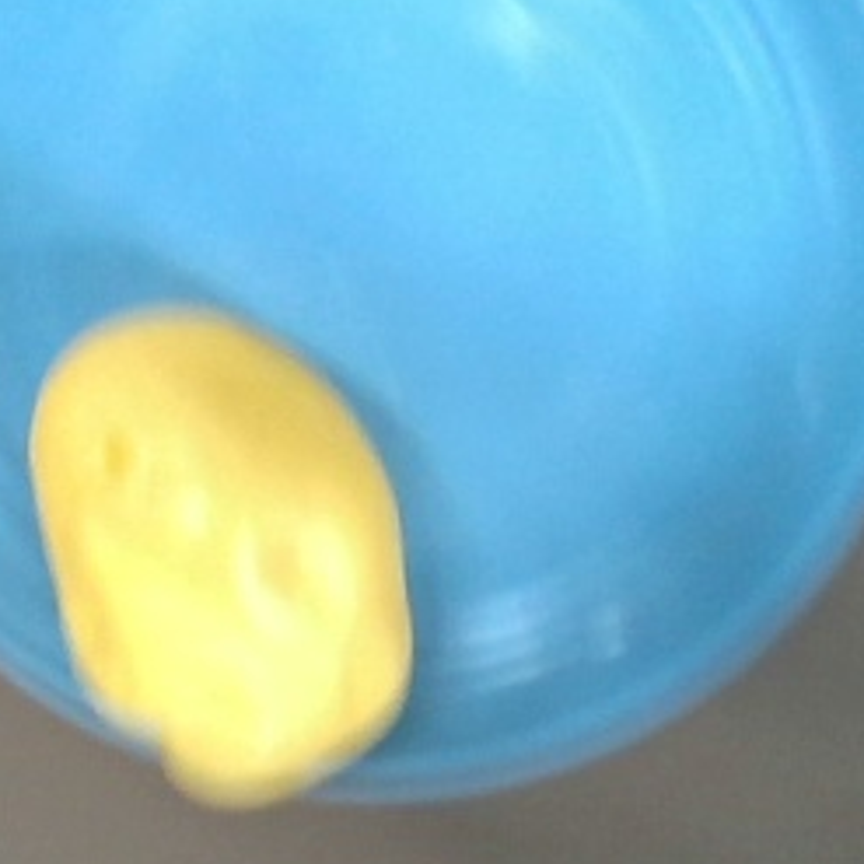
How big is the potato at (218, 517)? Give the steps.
Actual size ~ 9.2 cm
Edges: (172, 310), (281, 798)
Size in the image = sqrt((281 - 172)**2 + (798 - 310)**2) = 500 px
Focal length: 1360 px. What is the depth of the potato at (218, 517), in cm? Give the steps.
Depth = focal length * actual size / size in the image = 1360 * 9.2 / 500 = 25.0 cm
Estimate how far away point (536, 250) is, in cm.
24.5
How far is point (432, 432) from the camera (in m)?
0.260
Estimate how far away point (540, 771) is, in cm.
29.0
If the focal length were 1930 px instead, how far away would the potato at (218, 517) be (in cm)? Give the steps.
Depth = focal length * actual size / size in the image = 1930 * 9.2 / 500 = 35.5 cm
